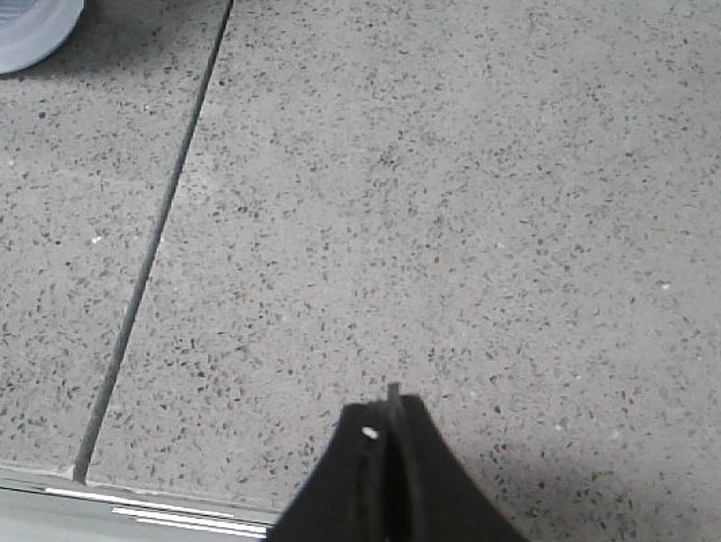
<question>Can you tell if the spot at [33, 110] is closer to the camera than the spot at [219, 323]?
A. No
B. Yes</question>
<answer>A</answer>
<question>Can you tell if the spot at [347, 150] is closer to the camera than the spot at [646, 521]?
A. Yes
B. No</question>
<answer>B</answer>
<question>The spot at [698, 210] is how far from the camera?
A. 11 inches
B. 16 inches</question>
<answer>A</answer>
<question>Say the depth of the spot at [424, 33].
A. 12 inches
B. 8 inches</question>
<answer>A</answer>
